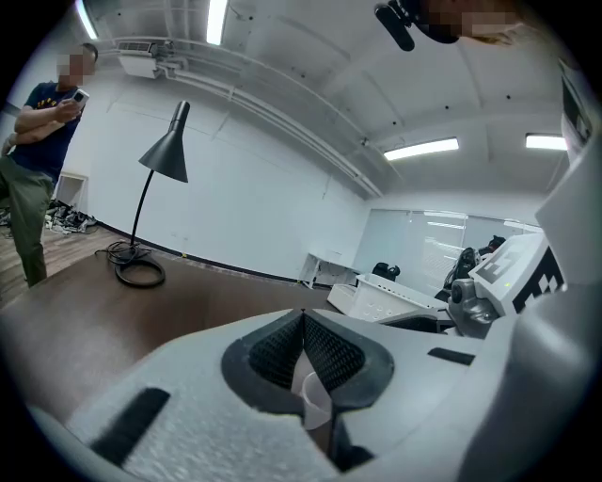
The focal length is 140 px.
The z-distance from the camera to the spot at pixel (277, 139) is 238 cm.
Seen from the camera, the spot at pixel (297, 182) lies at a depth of 271 cm.
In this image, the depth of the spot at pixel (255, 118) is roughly 210 cm.
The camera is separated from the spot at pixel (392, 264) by 256 cm.
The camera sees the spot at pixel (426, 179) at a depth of 229 cm.
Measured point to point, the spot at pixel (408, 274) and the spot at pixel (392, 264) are 39 cm apart.
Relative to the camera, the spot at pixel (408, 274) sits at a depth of 223 cm.
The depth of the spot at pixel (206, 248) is 216 cm.
